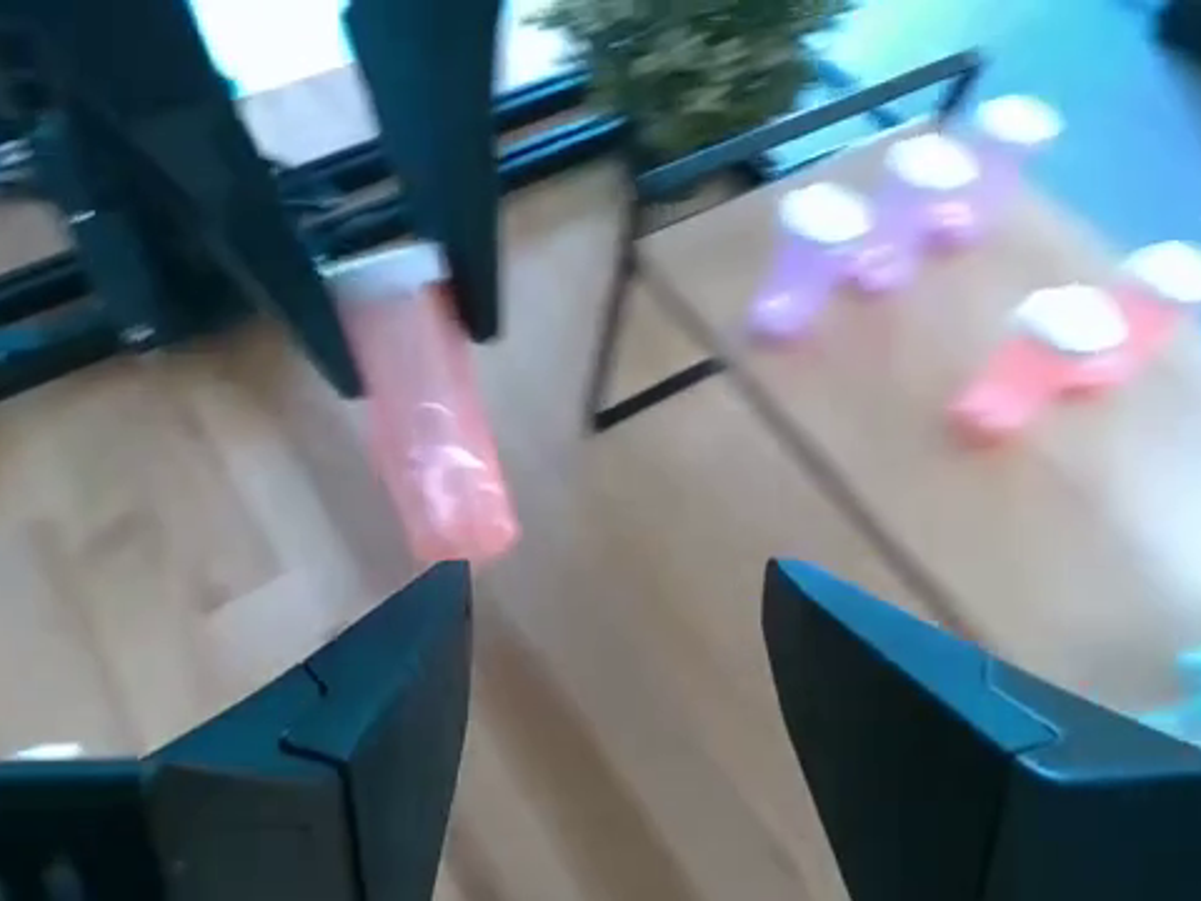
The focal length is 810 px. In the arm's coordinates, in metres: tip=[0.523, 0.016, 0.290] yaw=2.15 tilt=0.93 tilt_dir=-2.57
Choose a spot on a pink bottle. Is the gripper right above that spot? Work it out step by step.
Pink bottle: pixel (434, 459)
Going straight down, the gripper lands at: (564, 851)
Offset right in the image ≈ -0.033 m
Offset up in the image ≈ 0.042 m
Image right, in the arm's axes = (cos(yaw), sin(yaw)) = (cos(2.15), sin(2.15)) = (-0.547, 0.837)
Image up, in the arm's axes = (-sin(yaw), cos(yaw)) = (-0.837, -0.547)
Move = offset right × image right + offset up × image up = -0.033 × (-0.547, 0.837) + 0.042 × (-0.837, -0.547) = (-0.017, -0.051) m
New position = tip + move = (0.523, 0.016) + (-0.017, -0.051) = (0.506, -0.035) m
Distance to move = √((-0.017)² + (-0.051)²) = 0.054 m
Lined up (within 0.02 m)? 0.054 ≥ 0.02, so no
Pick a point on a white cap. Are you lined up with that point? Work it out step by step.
White cap: pixel (1069, 316)
Going straight down, the gripper lands at: (564, 851)
Offset right in the image ≈ 0.158 m
Offset up in the image ≈ 0.136 m
Image right, in the arm's axes = (cos(yaw), sin(yaw)) = (cos(2.15), sin(2.15)) = (-0.547, 0.837)
Image up, in the arm's axes = (-sin(yaw), cos(yaw)) = (-0.837, -0.547)
Move = offset right × image right + offset up × image up = 0.158 × (-0.547, 0.837) + 0.136 × (-0.837, -0.547) = (-0.200, 0.058) m
New position = tip + move = (0.523, 0.016) + (-0.200, 0.058) = (0.323, 0.074) m
Distance to move = √((-0.200)² + 0.058²) = 0.208 m
Lined up (within 0.02 m)? 0.208 ≥ 0.02, so no
